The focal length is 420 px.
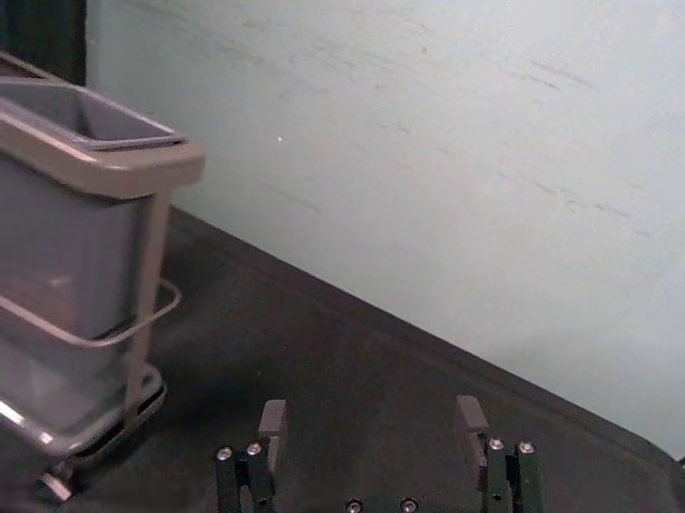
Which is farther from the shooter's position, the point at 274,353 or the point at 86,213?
the point at 274,353

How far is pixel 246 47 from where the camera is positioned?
27.19 inches

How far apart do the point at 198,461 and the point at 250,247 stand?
26.4 cm

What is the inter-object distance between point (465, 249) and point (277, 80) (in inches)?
16.48

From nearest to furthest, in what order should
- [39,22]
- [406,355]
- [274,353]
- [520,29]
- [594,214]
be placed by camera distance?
[274,353] → [406,355] → [520,29] → [594,214] → [39,22]

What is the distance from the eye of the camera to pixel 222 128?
2.485ft

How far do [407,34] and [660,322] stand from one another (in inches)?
22.94

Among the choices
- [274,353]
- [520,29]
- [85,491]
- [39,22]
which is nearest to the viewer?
[85,491]

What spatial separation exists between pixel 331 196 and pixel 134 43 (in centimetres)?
45.0

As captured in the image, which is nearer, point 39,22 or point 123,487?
point 123,487

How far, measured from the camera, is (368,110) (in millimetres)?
669

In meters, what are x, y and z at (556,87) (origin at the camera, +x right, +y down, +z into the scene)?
(0.296, -0.236, 0.578)

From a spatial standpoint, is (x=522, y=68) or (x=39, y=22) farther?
(x=39, y=22)

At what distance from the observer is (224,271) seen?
0.412 m

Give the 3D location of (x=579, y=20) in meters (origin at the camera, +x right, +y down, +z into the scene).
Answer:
(0.310, -0.309, 0.544)

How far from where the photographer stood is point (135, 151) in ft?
0.498

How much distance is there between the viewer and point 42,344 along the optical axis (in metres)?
0.196

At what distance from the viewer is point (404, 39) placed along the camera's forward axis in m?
0.617

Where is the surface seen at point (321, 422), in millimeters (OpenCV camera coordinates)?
(-14, 115, 292)

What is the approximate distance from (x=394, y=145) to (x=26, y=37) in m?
0.657

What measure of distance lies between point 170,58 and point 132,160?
0.711 meters

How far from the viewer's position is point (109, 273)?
0.176m

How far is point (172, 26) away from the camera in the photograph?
0.716 metres
